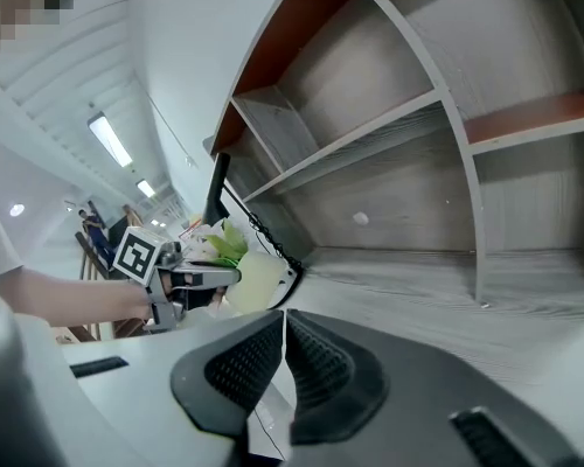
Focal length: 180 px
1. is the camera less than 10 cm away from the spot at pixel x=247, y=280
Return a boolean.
false
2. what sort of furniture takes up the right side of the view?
empty wooden shelving
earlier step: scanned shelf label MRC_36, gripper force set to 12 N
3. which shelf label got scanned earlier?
the shelf label scanned earlier was MRC_36.
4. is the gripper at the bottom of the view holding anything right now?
no, its jaws are closed and there's nothing visible between them.
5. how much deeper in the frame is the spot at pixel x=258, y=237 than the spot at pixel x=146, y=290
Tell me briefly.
Around 40.7 cm, I think.
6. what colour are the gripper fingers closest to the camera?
black
